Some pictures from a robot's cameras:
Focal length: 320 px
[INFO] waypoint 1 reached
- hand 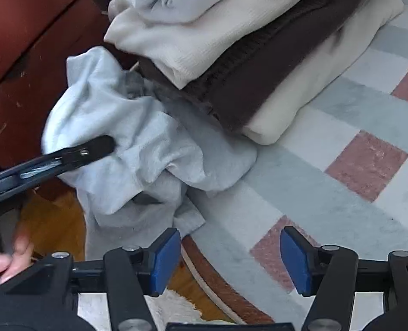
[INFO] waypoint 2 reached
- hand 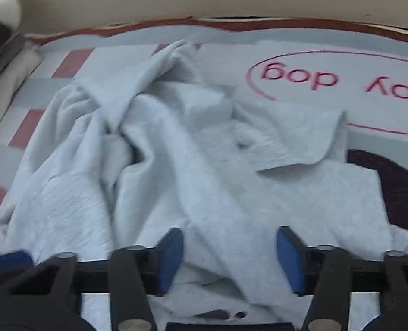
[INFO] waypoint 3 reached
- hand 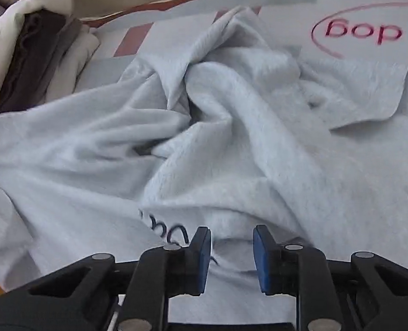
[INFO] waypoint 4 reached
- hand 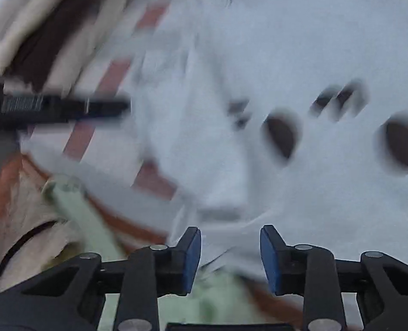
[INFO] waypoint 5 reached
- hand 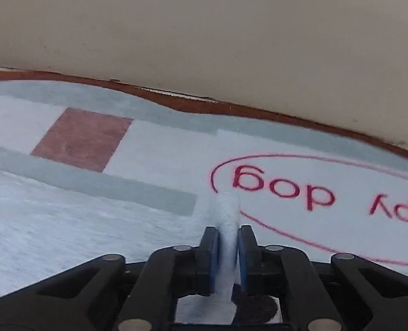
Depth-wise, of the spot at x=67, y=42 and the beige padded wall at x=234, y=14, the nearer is the beige padded wall at x=234, y=14.
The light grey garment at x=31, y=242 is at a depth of 0.18 meters.
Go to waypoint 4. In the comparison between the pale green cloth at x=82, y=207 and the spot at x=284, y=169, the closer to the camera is the spot at x=284, y=169.
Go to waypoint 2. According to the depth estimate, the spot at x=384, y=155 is 0.23 meters from the camera.
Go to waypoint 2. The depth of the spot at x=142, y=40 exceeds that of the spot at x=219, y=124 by 0.16 meters.
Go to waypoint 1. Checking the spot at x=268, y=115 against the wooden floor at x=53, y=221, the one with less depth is the spot at x=268, y=115.
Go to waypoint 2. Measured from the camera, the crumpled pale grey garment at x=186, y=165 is 0.21 meters away.
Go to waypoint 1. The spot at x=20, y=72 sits 0.51 meters from the camera.
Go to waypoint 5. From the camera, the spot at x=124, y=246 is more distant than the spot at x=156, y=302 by 0.12 meters.
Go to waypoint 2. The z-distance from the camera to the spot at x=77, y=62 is 0.46 meters.
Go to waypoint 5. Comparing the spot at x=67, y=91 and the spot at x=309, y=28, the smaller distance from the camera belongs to the spot at x=309, y=28.
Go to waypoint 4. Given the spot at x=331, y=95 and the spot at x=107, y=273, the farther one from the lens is the spot at x=331, y=95.
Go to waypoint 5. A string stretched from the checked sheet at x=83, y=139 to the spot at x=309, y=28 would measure 0.21 meters.
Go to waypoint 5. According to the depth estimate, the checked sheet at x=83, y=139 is 0.25 meters from the camera.
